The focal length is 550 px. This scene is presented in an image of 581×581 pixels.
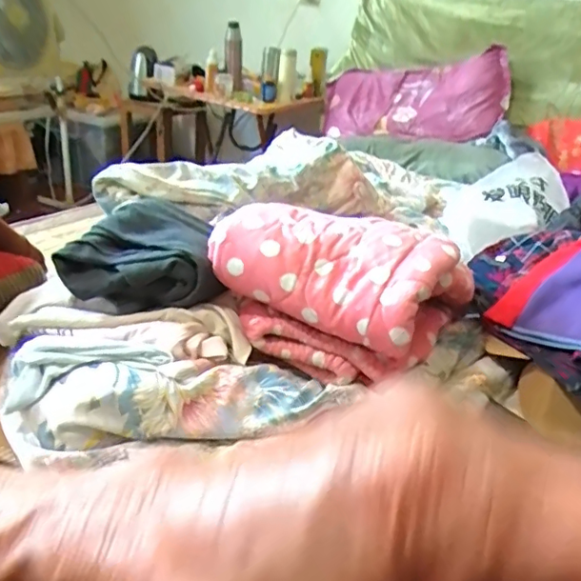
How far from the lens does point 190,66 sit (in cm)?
177.4

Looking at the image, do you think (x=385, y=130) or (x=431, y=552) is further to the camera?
(x=385, y=130)

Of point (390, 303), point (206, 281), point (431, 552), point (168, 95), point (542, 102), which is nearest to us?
point (431, 552)

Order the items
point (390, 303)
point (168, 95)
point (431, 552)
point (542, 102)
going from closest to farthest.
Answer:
point (431, 552), point (390, 303), point (542, 102), point (168, 95)

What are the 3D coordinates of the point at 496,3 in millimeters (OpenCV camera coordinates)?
(658, -916, 1743)

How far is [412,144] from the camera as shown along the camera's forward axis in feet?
5.636

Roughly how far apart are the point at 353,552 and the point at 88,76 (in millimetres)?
2257

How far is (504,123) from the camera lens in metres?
1.702

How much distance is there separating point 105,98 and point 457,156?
1413mm

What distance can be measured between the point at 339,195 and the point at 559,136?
115.3 centimetres

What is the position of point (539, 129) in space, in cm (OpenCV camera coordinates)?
(80.0, -51.9, 175.5)

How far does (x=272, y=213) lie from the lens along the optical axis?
0.676m

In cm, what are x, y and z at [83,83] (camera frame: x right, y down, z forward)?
(-77.4, -77.4, 204.0)

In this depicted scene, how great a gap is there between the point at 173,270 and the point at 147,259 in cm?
3.4

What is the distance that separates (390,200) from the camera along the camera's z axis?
1.105 metres

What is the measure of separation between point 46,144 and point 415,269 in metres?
1.596

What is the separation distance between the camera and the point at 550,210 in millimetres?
1000

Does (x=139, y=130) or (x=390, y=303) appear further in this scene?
(x=139, y=130)

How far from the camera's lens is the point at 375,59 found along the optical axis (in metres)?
1.849

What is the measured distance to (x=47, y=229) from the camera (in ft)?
3.439

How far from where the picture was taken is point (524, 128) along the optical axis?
5.737ft

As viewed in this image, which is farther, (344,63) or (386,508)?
(344,63)

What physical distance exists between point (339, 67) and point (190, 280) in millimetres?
1543
